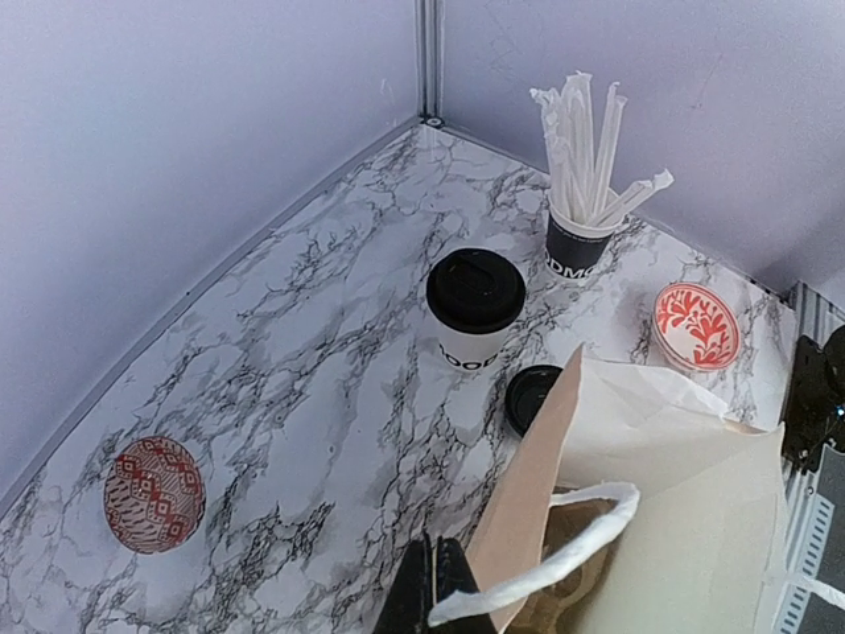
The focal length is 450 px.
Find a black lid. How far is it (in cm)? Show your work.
Position in the image: (473, 289)
Edge pixels: (427, 291), (524, 291)
Size in the image = 524 - 427 = 97 px
Actual size ≈ 8.7 cm
Distance from the camera = focal length * actual size / size in the image = 450 * 8.7 / 97 = 40.4 cm
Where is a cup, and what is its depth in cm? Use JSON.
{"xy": [576, 245], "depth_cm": 47.2}
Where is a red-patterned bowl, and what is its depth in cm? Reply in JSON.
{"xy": [153, 482], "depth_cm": 38.8}
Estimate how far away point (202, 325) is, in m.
0.512
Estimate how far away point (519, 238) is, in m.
0.579
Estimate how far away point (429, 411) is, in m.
0.450
